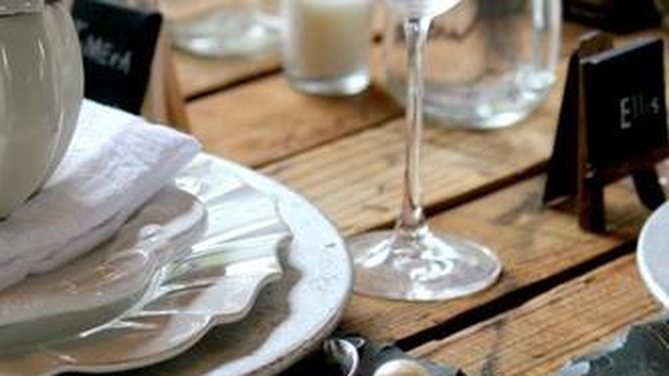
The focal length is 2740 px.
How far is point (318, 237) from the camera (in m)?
1.40
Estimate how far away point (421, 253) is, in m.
1.49
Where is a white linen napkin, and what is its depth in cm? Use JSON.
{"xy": [51, 215], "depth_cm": 130.7}
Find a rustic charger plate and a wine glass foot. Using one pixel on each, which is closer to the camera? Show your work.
Rustic charger plate: at (213, 356), depth: about 125.7 cm
Wine glass foot: at (421, 265), depth: about 147.4 cm
Compare the depths: 125.7 < 147.4
Closer to the camera: rustic charger plate
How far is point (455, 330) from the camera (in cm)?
141.0
